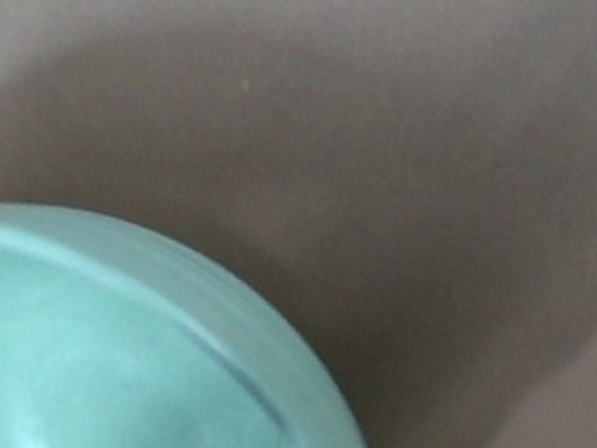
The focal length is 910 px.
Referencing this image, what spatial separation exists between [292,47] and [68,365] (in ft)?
0.257

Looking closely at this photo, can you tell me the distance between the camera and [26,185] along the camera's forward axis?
0.197m

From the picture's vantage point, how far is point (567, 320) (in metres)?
0.194

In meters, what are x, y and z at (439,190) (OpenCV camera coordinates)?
(0.030, -0.007, 0.187)

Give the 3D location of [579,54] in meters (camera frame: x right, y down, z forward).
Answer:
(0.056, -0.033, 0.176)

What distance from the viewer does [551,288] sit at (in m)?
0.192

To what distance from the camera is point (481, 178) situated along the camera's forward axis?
0.608 feet

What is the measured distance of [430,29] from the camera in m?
0.177

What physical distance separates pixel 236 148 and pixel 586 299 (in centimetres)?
8.2

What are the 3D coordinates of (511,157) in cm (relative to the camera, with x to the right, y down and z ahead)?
(4.4, -1.4, 18.3)

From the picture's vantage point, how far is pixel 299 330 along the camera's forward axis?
20.1 cm

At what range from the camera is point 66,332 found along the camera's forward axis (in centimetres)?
18.5

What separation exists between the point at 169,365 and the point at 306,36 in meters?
0.072

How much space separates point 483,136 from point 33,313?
0.315 feet

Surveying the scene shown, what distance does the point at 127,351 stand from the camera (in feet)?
0.613

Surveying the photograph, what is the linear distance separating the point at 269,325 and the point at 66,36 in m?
0.072

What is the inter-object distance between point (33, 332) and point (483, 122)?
9.9cm

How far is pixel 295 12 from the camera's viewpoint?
0.179 metres
